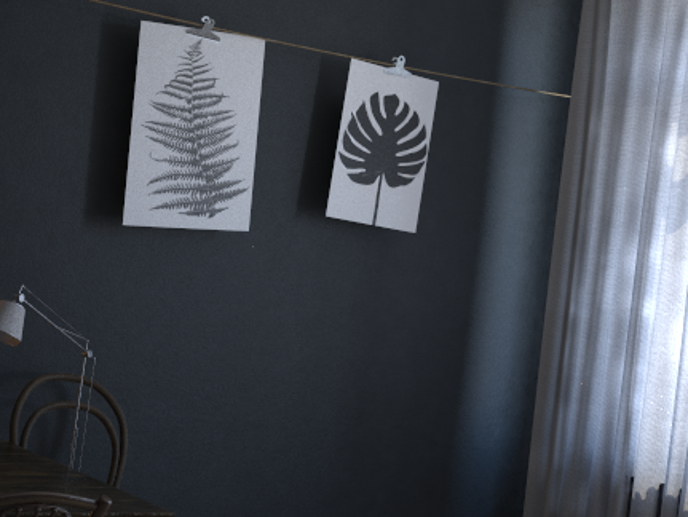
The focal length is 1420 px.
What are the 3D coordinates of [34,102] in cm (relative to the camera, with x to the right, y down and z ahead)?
(-97, -49, 445)

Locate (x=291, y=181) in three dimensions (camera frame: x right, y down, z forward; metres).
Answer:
(-0.18, -0.27, 5.00)

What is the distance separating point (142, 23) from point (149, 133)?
1.16 feet

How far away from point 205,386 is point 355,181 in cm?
89

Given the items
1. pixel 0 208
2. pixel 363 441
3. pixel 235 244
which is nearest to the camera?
pixel 0 208

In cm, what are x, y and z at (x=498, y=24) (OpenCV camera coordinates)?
(61, -92, 550)

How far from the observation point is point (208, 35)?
4.66 m

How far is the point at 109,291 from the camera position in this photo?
4636 mm

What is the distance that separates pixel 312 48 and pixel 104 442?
1494 mm

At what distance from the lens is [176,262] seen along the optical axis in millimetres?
4768

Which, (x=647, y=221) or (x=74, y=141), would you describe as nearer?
(x=74, y=141)

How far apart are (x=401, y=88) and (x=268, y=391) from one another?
1184 millimetres

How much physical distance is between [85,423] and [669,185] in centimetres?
220

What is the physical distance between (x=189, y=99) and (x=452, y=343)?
1.50 m

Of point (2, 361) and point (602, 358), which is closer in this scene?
point (2, 361)

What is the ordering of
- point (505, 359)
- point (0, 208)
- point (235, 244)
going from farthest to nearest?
point (505, 359), point (235, 244), point (0, 208)

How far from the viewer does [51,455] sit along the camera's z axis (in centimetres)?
456

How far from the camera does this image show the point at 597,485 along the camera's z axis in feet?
16.9

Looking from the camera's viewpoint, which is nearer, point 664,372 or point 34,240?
point 34,240

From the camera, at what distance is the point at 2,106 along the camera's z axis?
4391 mm

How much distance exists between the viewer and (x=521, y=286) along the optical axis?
5646 millimetres

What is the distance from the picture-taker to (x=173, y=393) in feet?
15.7

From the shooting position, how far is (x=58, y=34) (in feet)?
14.7
